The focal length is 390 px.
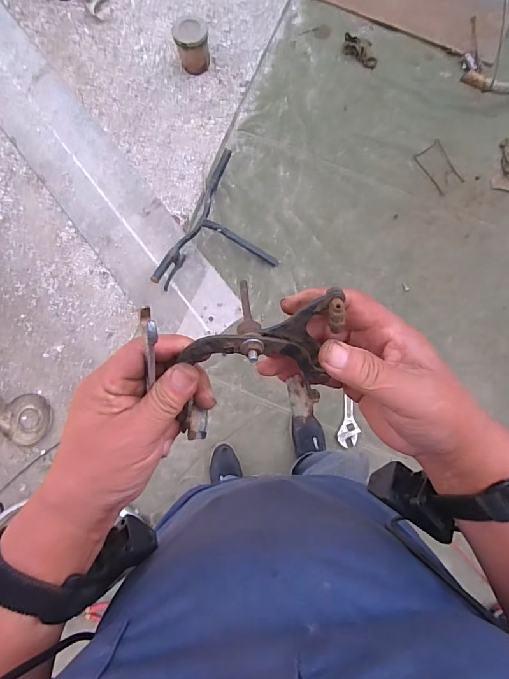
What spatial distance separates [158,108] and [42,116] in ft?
1.292

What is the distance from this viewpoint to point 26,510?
251mm

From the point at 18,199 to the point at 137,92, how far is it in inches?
22.00

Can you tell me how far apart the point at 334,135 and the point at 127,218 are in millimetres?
784

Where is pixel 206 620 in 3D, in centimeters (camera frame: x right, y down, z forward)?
(-2.6, 15.6, 21.6)

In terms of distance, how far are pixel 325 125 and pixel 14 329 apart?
1291 mm

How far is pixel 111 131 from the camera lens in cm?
138.7

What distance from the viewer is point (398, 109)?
54.91 inches

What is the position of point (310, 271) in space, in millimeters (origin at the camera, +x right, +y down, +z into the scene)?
(192, -234, 1349)

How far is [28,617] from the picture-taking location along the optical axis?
0.797ft

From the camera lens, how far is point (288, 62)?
1.408 m

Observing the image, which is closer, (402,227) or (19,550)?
(19,550)

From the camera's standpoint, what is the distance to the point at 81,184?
1370mm

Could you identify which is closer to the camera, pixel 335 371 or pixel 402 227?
pixel 335 371

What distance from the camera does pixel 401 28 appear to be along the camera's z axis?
1409 millimetres

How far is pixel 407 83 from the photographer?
1.401 m

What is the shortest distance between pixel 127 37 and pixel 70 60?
219 mm

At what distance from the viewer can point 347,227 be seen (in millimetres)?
1370

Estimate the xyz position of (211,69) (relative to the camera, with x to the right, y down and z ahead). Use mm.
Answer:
(-153, -966, 1418)

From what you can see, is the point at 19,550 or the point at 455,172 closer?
the point at 19,550
